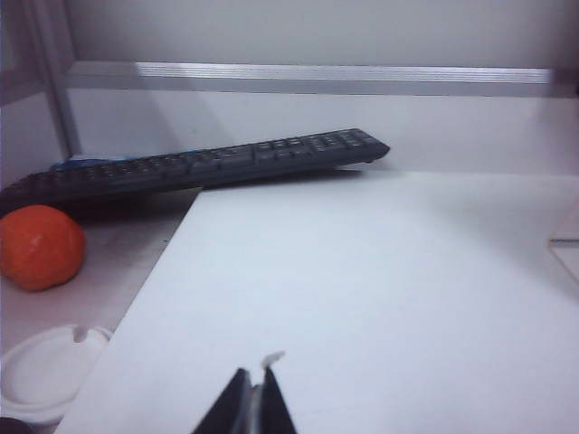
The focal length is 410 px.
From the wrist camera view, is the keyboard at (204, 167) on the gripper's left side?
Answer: yes
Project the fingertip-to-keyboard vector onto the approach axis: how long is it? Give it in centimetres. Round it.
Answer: 35 cm
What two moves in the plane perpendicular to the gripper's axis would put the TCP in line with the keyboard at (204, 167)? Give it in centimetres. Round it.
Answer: left by 10 cm / down by 9 cm
